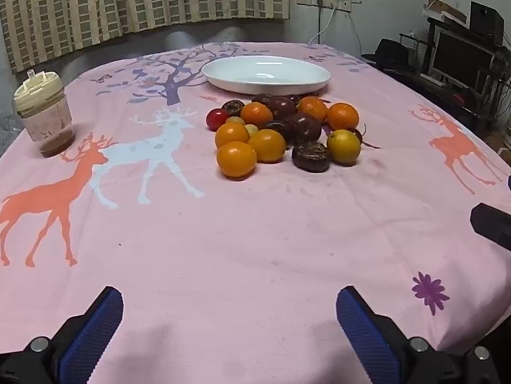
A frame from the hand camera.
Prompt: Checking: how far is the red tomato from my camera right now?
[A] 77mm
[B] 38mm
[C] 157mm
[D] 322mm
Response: D

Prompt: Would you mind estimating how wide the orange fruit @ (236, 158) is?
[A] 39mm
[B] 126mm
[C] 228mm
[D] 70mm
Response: A

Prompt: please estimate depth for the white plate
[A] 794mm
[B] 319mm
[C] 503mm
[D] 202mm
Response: C

